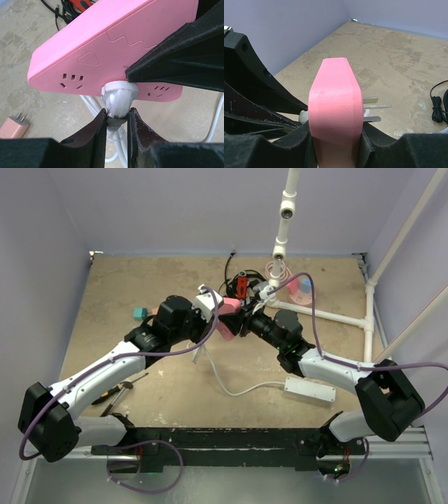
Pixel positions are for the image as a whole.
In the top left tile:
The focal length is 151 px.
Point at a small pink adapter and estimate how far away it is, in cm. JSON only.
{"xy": [13, 127], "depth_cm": 30.7}
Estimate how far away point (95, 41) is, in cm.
9.2
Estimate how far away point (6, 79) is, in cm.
36.0
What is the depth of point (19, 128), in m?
0.308
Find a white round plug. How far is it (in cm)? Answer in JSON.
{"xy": [119, 96], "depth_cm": 12.4}
